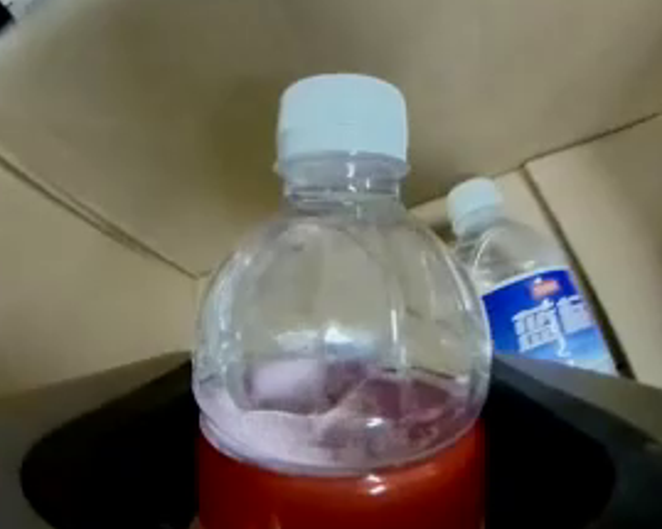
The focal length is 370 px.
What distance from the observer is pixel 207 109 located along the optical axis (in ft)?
0.47

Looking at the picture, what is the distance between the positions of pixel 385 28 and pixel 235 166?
0.10 meters

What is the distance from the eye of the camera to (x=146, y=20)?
0.340 ft

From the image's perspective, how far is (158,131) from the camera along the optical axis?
150 millimetres

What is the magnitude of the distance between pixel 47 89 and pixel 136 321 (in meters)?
0.14

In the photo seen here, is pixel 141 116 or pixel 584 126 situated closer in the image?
pixel 141 116

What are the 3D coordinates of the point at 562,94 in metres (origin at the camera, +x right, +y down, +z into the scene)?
(0.134, -0.092, 0.174)

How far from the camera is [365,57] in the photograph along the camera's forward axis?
0.445 ft

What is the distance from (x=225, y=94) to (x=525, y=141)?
0.598 feet

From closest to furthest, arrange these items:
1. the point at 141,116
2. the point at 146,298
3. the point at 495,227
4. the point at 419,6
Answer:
the point at 419,6, the point at 141,116, the point at 495,227, the point at 146,298

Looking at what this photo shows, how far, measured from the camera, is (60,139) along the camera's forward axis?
0.462ft

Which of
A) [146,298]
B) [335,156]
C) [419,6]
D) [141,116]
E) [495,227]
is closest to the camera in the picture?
[335,156]

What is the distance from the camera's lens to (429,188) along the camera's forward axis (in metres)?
0.23

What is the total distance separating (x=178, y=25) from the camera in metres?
0.11

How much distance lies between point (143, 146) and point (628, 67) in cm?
27.2

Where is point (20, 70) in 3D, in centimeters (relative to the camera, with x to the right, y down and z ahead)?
(-12.3, -6.8, 10.6)

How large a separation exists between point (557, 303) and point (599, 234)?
9.0 cm

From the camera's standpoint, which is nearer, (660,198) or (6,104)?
(6,104)

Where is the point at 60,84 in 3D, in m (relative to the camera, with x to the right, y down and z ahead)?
(-0.109, -0.065, 0.117)

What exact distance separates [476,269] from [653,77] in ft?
0.59

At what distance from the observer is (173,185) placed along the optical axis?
0.604ft

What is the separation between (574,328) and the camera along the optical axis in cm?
14.3
